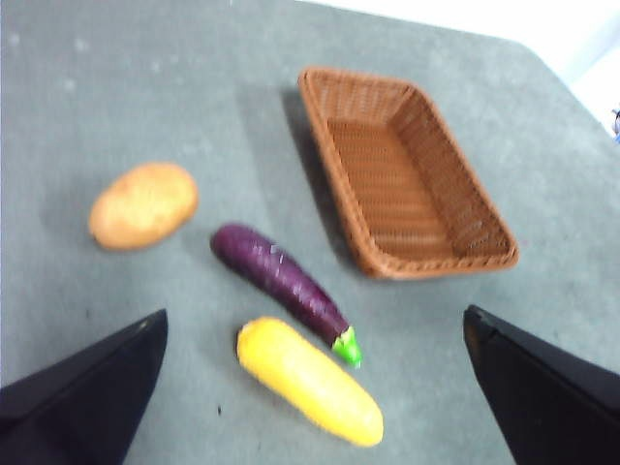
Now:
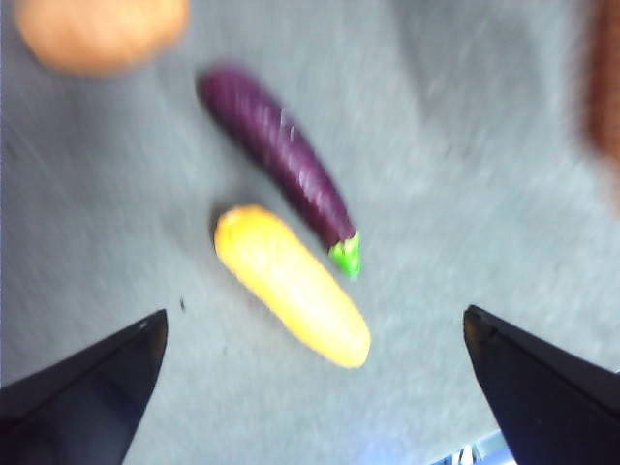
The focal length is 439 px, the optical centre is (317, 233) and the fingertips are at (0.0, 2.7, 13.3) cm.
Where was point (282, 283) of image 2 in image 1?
[293, 371]
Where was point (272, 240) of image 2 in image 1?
[279, 338]
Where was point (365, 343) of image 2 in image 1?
[378, 419]
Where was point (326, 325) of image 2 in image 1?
[337, 403]
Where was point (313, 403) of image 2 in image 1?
out of view
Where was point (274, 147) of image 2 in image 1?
[270, 271]
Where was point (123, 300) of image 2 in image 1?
[173, 411]
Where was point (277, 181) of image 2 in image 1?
[280, 301]
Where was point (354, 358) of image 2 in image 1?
[372, 436]
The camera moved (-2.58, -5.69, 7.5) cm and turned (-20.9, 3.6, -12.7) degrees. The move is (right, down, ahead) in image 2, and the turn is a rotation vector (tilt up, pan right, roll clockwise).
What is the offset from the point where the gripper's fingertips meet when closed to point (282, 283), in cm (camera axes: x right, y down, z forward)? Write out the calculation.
In image 1: (293, 371)
Lens distortion: small
Without the rotation = (293, 371) rotated by (20.9, -3.6, 12.7) degrees = (255, 197)
Shift in y = 197 − 283 = -86 px
Pixels from centre = 197 − 233 = -36 px
Depth = (focal length × move down − pixels from centre × move ahead) / shift = (439 × (-5.69) − (-36) × 7.5) / (-86) = (-2497.91 − (-270)) / (-86) = -2227.91 / (-86) = 25.9 cm
Right of the camera = (x − centre x) × depth / focal length = (282 − 317) × 25.9 / 439 = -2.1 cm
Down from the camera = (y − centre y) × depth / focal length = (283 − 233) × 25.9 / 439 = 2.9 cm
Offset = (right, down, depth) − fingertips = (-2.1, 2.9, 25.9) − (0.0, 2.7, 13.3) = (-2.1, 0.2, 12.6) cm
Between the fingers? no
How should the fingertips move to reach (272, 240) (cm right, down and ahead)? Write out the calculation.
In image 1: (279, 338)
Lens distortion: small
Without the rotation = (279, 338) rotated by (20.9, -3.6, 12.7) degrees = (247, 163)
Shift in y = 163 − 240 = -77 px
Pixels from centre = 163 − 233 = -70 px
Depth = (focal length × move down − pixels from centre × move ahead) / shift = (439 × (-5.69) − (-70) × 7.5) / (-77) = (-2497.91 − (-525)) / (-77) = -1972.91 / (-77) = 25.6 cm
Right of the camera = (x − centre x) × depth / focal length = (272 − 317) × 25.6 / 439 = -2.6 cm
Down from the camera = (y − centre y) × depth / focal length = (240 − 233) × 25.6 / 439 = 0.4 cm
Offset = (right, down, depth) − fingertips = (-2.6, 0.4, 25.6) − (0.0, 2.7, 13.3) = (-2.6, -2.3, 12.3) cm
Between the fingers? no
